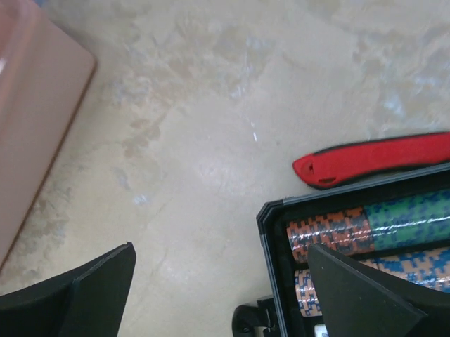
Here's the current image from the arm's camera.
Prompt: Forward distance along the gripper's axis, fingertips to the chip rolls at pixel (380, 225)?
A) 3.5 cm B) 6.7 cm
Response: B)

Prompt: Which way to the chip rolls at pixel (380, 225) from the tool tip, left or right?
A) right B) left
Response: A)

